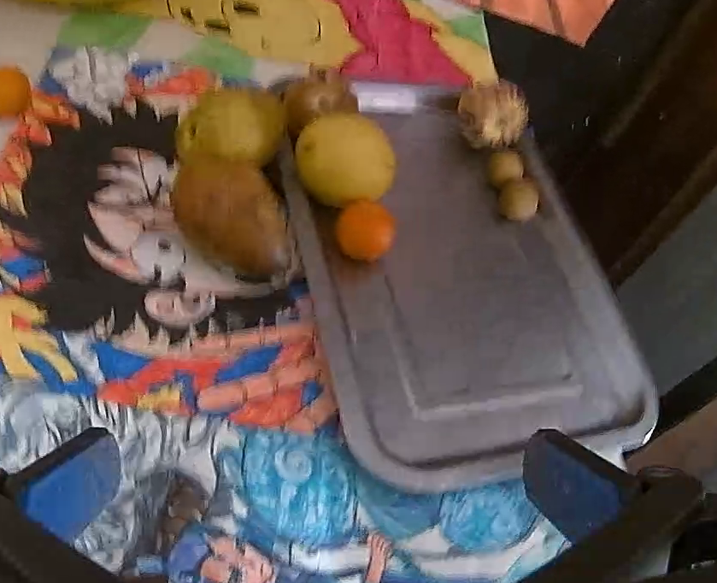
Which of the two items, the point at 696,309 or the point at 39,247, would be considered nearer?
the point at 39,247

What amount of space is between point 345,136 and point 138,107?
14.3 centimetres

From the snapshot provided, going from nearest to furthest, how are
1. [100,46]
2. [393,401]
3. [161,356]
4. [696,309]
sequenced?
1. [161,356]
2. [393,401]
3. [100,46]
4. [696,309]

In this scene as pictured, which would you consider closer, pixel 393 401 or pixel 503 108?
pixel 393 401

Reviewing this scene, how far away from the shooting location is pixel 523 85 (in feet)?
3.406

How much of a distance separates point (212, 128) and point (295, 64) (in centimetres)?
16.8

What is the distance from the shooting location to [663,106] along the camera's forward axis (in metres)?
0.953

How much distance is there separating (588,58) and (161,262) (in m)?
0.922

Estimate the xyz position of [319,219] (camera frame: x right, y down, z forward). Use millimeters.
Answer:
(-23, -43, 378)

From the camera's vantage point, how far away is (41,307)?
11.02 inches

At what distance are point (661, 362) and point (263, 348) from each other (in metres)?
0.777

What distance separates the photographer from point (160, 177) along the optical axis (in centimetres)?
35.8

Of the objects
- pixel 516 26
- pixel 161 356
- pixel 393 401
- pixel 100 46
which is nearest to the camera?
pixel 161 356

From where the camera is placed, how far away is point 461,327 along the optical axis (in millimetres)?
367

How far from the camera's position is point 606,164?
1.099 meters

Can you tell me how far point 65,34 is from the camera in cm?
40.2

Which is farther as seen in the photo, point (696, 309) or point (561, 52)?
point (561, 52)

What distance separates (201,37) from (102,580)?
46.2 centimetres

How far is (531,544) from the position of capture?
0.968ft

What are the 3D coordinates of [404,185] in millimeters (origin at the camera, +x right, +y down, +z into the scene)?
(31, -71, 423)

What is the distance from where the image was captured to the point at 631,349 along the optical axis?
37.9 cm

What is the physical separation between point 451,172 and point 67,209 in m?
0.262

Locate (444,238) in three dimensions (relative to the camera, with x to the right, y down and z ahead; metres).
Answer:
(0.056, -0.034, 0.406)
